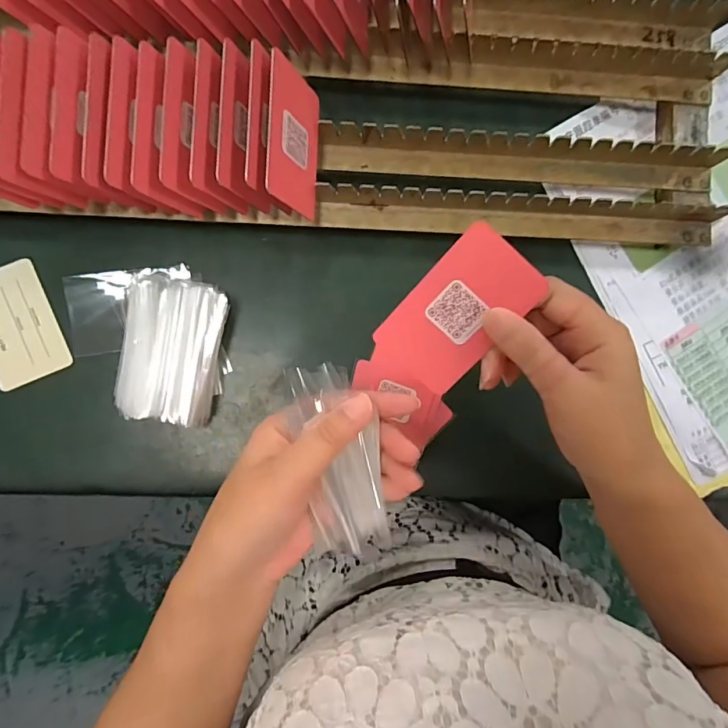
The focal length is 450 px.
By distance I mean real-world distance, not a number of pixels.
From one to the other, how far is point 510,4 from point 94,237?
34.6 centimetres

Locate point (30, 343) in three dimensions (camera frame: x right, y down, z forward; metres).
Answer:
(-0.240, -0.014, 0.324)

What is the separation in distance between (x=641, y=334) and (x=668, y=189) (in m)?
0.11

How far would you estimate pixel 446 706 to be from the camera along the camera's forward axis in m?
0.21

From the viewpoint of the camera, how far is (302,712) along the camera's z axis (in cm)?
20.9

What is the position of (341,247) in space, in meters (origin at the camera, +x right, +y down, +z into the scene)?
(-0.017, -0.088, 0.343)

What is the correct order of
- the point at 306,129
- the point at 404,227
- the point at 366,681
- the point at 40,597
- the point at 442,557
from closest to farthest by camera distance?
the point at 366,681, the point at 306,129, the point at 404,227, the point at 442,557, the point at 40,597

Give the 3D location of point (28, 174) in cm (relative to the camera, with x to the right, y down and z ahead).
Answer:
(-19.0, -10.7, 25.5)

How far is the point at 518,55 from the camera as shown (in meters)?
0.32

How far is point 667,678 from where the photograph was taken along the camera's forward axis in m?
0.21

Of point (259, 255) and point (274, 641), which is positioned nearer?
point (259, 255)

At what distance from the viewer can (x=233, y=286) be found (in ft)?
1.12

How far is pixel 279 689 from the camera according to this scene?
0.23 meters

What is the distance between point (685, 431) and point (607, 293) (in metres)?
0.12

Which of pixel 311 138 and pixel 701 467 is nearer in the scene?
pixel 311 138

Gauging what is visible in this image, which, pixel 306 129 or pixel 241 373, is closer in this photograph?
pixel 306 129

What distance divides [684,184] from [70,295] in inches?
18.16

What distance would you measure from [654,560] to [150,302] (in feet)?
1.19

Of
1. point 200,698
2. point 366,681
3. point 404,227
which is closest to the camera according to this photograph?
point 366,681

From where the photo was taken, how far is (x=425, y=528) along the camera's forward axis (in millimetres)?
416

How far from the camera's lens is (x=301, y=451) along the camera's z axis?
235 mm

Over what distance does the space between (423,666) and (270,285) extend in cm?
26.2

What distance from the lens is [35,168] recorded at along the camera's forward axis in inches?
10.04
